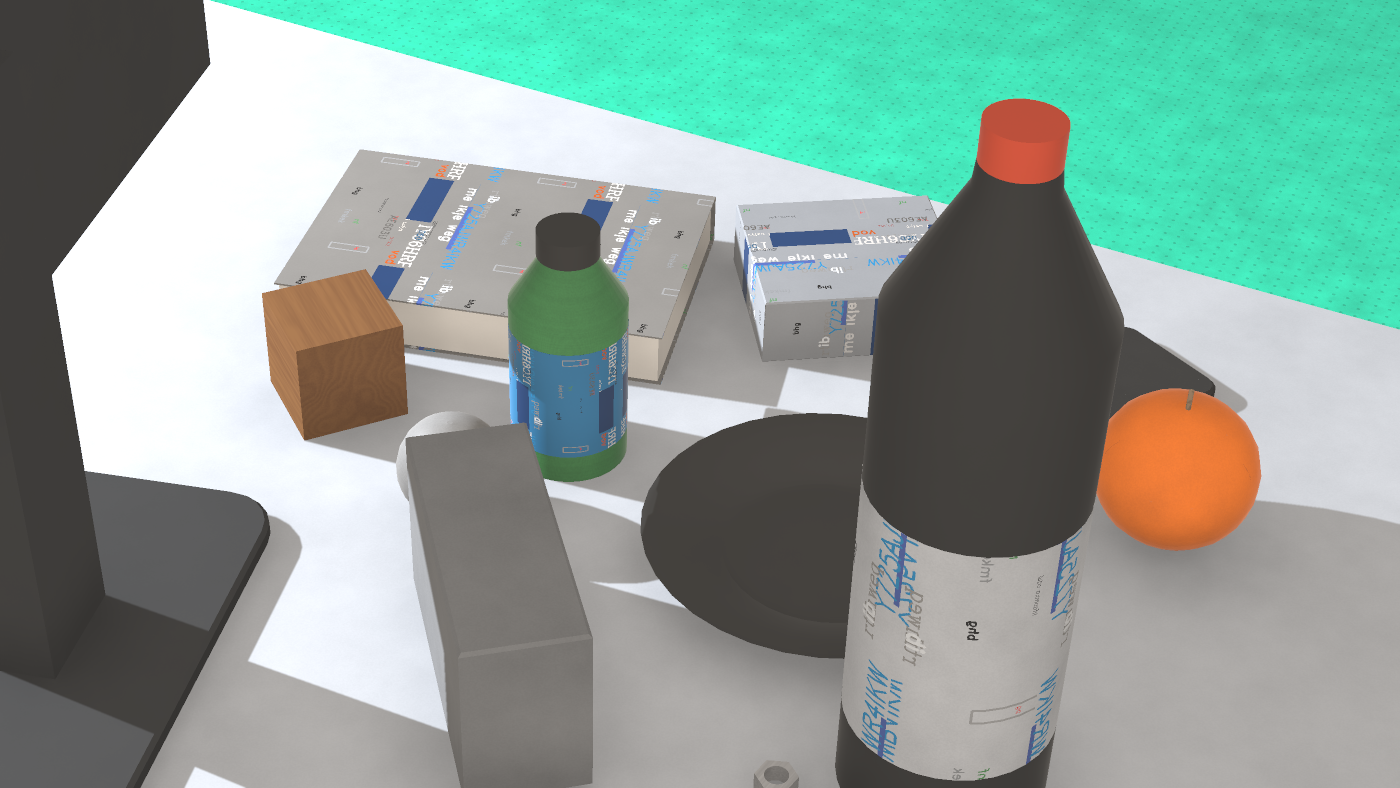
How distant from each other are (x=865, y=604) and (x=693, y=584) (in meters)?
0.162

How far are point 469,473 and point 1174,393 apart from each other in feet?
1.086

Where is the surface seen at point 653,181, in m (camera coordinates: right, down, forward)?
(-0.027, -0.124, 1.323)

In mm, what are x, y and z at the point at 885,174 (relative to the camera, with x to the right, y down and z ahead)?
(259, -306, 3170)

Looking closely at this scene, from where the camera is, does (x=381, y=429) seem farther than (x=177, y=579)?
Yes

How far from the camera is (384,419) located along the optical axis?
3.714 feet

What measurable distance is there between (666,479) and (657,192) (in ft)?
0.782

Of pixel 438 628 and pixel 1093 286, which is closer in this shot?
pixel 1093 286

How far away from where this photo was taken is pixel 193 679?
3.195ft

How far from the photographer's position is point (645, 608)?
1.026 metres

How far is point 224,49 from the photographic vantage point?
4.708 ft

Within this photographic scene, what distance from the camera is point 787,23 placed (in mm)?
3525

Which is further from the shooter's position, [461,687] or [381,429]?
[381,429]

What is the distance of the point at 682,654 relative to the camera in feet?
3.290

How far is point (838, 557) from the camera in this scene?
41.43 inches

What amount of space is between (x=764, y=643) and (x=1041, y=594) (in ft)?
0.578

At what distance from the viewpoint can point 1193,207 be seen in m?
3.125
